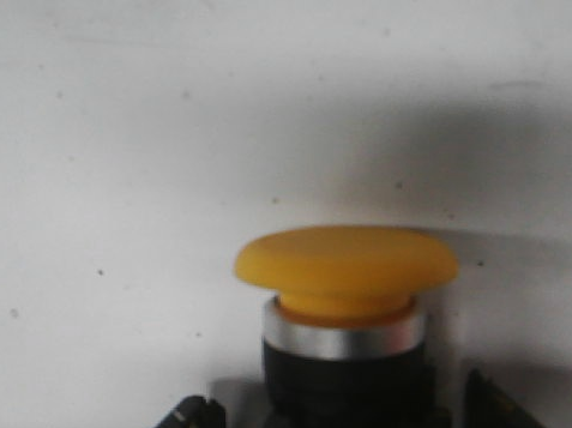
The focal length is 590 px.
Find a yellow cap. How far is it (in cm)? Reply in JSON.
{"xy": [337, 275], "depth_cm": 9.1}
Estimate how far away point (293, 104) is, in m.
0.119
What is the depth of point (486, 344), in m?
0.123
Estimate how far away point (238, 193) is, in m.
0.122
